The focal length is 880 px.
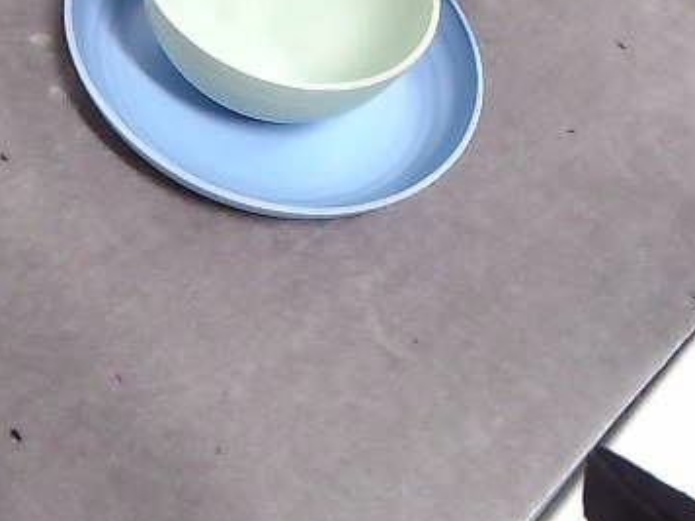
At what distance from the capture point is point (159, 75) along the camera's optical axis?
0.407 m

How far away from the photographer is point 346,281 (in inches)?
15.27

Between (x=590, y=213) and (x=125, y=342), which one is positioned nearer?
(x=125, y=342)

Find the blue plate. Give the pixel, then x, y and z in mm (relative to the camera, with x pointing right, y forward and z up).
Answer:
(373,149), at (12, 424, 53)

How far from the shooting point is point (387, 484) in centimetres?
34.8

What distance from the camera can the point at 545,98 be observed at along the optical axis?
48.3 centimetres

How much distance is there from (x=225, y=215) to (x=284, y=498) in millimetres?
125

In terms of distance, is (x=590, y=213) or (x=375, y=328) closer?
(x=375, y=328)

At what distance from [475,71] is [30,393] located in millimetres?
259

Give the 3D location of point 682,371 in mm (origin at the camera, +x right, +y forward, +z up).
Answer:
(149, 417, -50)

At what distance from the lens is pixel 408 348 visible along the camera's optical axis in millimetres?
381

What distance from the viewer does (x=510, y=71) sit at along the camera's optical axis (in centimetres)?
48.5

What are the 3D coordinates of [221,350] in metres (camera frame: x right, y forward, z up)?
(-0.051, 0.353, -0.036)

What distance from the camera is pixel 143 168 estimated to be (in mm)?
384

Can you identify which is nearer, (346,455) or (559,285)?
(346,455)

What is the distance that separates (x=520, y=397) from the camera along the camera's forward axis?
0.387 metres

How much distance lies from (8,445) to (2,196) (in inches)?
4.19

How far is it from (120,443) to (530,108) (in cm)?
27.8
